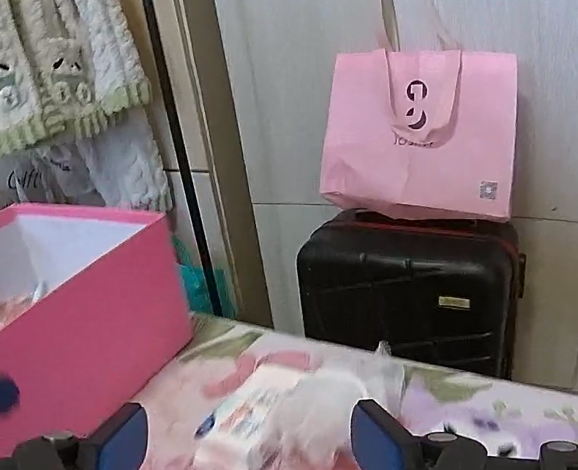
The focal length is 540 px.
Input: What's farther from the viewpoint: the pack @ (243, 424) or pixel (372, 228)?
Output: pixel (372, 228)
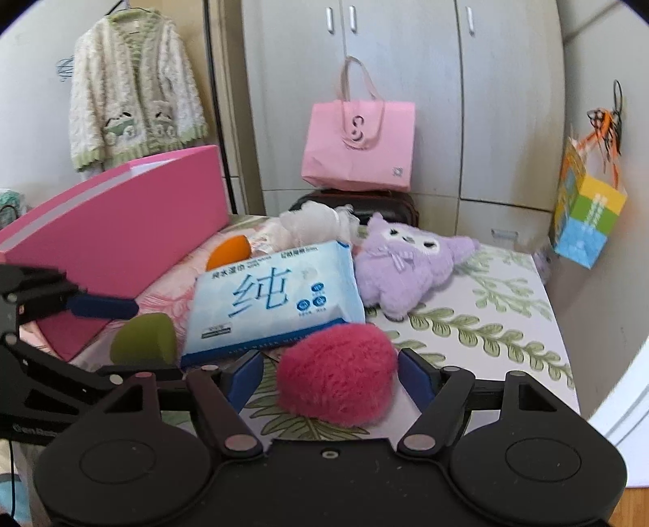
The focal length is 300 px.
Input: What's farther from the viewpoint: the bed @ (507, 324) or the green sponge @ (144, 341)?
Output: bed
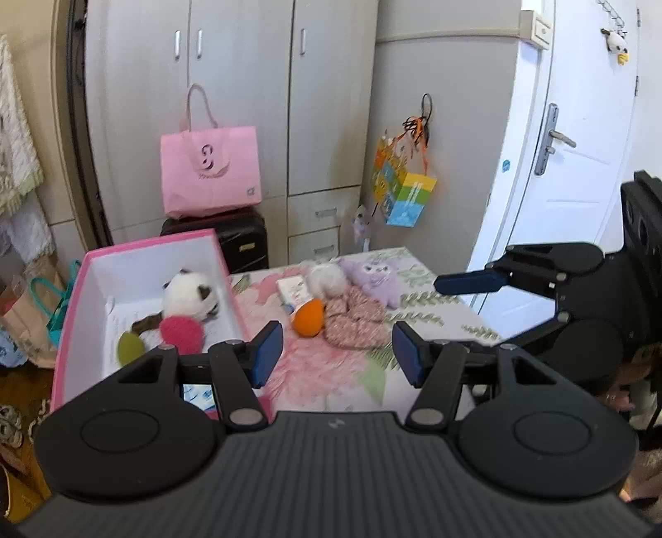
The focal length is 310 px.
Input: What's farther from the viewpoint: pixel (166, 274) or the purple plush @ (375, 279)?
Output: purple plush @ (375, 279)
